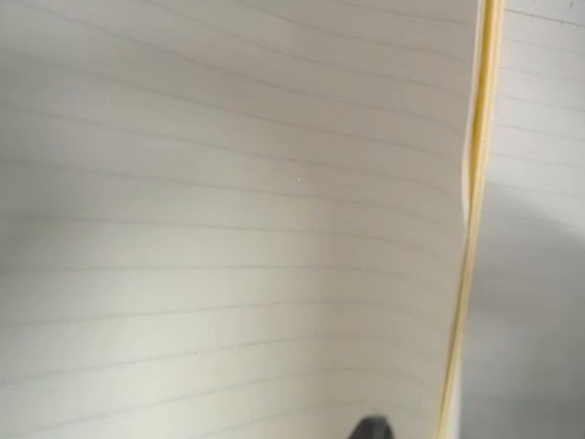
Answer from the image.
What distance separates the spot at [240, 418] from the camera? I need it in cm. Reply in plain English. The spot at [240, 418] has a depth from the camera of 16.1cm.
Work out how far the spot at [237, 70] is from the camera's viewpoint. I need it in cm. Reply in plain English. From the viewpoint of this photo, the spot at [237, 70] is 15.0cm away.
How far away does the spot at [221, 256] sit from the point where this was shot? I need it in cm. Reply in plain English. The spot at [221, 256] appears at a camera distance of 15.3cm.
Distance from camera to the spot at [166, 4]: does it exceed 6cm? yes
